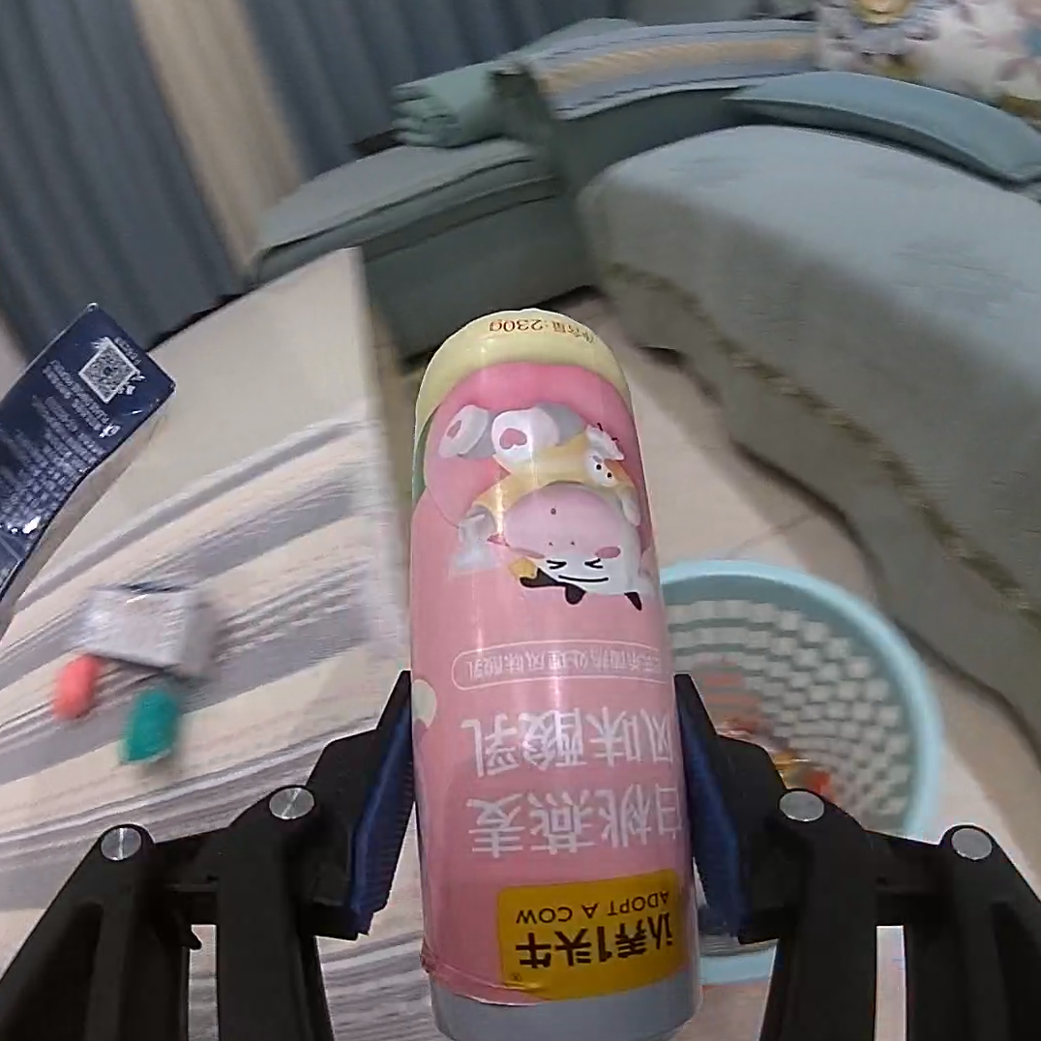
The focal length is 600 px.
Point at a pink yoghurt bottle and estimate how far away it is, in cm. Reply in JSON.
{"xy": [538, 596], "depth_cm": 10.1}
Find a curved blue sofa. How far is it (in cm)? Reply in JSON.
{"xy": [986, 326], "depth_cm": 39.5}
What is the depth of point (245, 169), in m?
1.630
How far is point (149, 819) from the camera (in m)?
0.291
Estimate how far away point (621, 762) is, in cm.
8.9
